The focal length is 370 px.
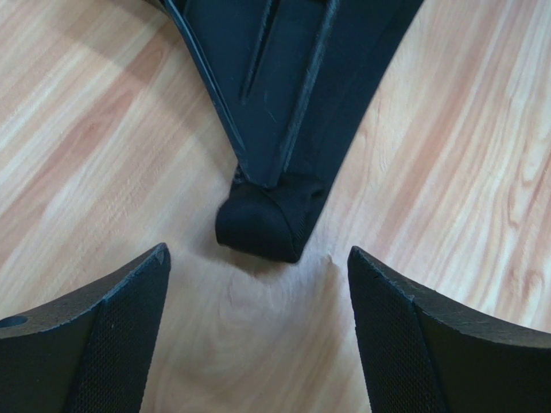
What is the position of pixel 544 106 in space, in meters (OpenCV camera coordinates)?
(0.146, -0.054, 0.208)

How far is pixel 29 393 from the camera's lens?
0.059 m

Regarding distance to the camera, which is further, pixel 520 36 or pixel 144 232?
pixel 520 36

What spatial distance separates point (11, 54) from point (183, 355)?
0.159 m

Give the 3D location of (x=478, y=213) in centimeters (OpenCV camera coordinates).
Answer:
(9.7, 0.3, 18.2)

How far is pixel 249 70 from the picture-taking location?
0.147m

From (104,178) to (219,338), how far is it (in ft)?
0.274

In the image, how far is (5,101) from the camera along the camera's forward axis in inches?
6.35

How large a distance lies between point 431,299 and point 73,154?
150 millimetres

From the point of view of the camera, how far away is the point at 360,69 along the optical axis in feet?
0.624

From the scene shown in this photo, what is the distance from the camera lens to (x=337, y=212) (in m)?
0.171

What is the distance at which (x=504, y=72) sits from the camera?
21.2cm

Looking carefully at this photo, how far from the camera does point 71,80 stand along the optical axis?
0.170 metres

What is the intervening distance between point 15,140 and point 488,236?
0.219m

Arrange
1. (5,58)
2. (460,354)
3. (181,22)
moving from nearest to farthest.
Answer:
(460,354)
(181,22)
(5,58)

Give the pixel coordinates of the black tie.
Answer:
[266, 219]

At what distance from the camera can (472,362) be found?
0.064m

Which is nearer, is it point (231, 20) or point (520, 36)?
point (231, 20)
